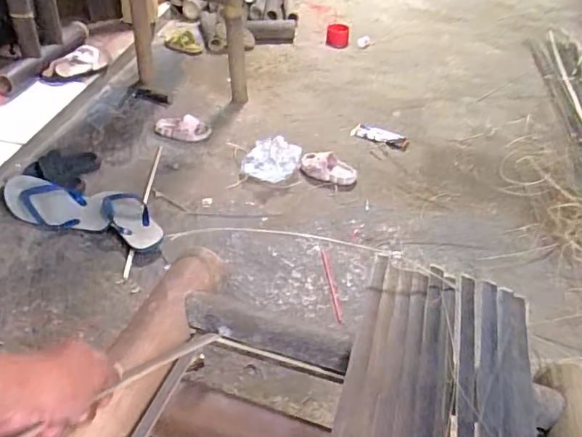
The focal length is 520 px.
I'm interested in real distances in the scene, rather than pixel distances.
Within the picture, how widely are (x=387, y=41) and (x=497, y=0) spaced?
2.459 feet

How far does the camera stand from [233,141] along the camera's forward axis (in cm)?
161.3

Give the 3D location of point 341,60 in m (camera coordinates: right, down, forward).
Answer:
(0.203, -0.635, 2.080)

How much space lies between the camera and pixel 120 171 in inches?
60.56

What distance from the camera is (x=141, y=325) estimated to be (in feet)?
2.132

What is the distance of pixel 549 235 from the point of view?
1.313 metres

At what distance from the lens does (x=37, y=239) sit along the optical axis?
4.215 ft

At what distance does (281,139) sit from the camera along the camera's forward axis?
156.0 centimetres

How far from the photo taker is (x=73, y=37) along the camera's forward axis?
1814 mm

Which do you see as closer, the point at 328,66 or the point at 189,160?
the point at 189,160

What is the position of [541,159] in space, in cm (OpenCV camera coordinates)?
(75.9, -17.9, 156.6)

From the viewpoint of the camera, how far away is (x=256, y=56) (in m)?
2.062

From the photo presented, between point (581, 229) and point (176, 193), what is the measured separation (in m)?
1.078

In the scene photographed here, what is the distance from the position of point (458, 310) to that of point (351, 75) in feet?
4.860

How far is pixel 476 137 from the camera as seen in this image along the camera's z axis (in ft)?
5.477

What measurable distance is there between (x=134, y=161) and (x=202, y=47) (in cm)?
79.1

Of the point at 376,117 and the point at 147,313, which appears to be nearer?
the point at 147,313

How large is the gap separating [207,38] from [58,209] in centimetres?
115.0

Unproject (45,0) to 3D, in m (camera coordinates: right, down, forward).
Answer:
(-0.873, -0.775, 1.838)

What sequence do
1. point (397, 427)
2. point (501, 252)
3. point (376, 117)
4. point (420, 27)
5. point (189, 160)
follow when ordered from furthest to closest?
1. point (420, 27)
2. point (376, 117)
3. point (189, 160)
4. point (501, 252)
5. point (397, 427)

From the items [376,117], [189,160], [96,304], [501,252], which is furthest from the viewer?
[376,117]

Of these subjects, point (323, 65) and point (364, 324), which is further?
point (323, 65)

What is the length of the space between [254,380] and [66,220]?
2.132 ft
